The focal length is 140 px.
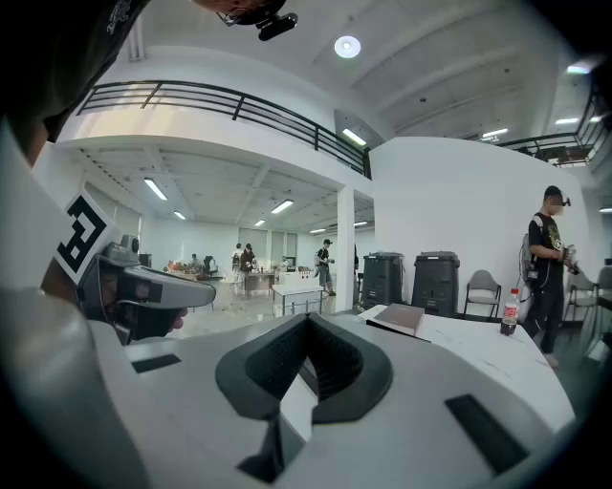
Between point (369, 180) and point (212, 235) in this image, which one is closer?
point (369, 180)

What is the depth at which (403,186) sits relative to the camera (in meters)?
2.461

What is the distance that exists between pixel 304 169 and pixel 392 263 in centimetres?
194.9

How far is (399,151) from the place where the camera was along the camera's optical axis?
2.498m

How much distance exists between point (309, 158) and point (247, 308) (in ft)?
10.687

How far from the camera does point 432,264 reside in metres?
1.463

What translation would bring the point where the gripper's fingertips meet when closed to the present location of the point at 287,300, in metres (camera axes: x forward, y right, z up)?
(1.843, -0.275, -0.741)

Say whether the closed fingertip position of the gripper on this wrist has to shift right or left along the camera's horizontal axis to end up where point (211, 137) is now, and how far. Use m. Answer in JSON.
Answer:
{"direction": "left", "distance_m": 1.178}

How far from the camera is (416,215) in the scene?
7.357 feet

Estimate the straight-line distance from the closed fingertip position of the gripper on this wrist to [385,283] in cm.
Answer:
224.1

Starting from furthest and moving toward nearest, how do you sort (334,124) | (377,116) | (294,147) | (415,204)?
(377,116) → (334,124) → (415,204) → (294,147)

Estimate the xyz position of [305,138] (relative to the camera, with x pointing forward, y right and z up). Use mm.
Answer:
(2368, -35, 2006)

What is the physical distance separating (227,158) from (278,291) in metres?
2.310

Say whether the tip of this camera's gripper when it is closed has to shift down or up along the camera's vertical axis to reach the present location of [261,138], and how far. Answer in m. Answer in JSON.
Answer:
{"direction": "up", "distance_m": 1.538}

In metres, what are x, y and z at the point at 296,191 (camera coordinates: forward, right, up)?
(3.372, -0.253, 1.277)

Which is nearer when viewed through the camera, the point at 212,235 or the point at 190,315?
the point at 190,315

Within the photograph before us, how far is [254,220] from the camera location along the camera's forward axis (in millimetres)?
5183

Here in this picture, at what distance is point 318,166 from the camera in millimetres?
2220

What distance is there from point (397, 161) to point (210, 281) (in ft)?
22.733

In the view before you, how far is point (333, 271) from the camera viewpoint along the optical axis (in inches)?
253.37

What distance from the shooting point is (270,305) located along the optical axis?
330.9 cm

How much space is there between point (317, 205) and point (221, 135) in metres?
3.017

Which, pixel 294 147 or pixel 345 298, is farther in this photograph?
pixel 345 298

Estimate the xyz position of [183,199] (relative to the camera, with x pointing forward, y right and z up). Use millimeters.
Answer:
(3284, -3550, 1290)

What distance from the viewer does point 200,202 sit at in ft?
12.164

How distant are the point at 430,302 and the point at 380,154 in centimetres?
324.4

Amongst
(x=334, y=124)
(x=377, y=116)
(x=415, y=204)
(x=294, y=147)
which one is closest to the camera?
(x=294, y=147)
